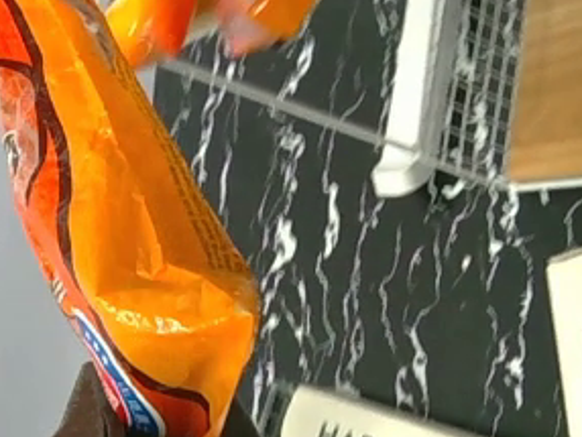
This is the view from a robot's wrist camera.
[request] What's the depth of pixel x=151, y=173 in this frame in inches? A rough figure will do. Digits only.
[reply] 4
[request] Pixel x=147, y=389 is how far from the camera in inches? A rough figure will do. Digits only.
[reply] 4
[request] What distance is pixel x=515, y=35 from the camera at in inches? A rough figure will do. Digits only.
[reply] 19
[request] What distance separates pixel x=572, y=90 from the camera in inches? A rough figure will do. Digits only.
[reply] 18
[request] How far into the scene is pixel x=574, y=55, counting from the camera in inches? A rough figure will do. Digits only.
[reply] 18
